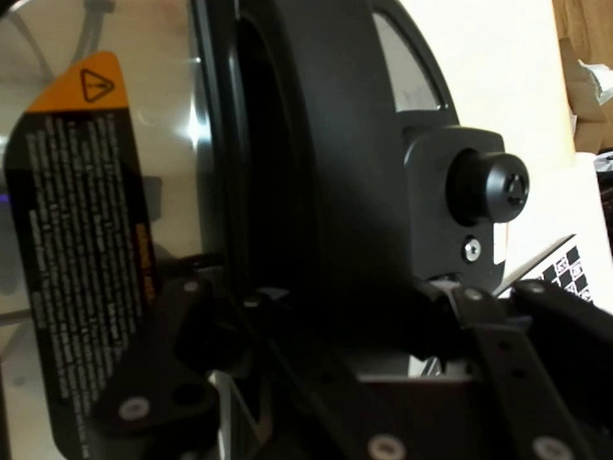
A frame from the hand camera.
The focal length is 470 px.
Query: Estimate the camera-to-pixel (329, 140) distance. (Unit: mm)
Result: Depth: 124 millimetres.
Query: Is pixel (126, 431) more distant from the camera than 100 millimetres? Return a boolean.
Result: false
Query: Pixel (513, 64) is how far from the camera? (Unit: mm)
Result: 521 millimetres or so.
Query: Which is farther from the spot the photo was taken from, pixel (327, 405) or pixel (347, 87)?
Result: I'd go with pixel (347, 87).
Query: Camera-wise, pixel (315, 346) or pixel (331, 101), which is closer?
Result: The closer one is pixel (315, 346).
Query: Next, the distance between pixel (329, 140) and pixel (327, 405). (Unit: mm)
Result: approx 69 millimetres
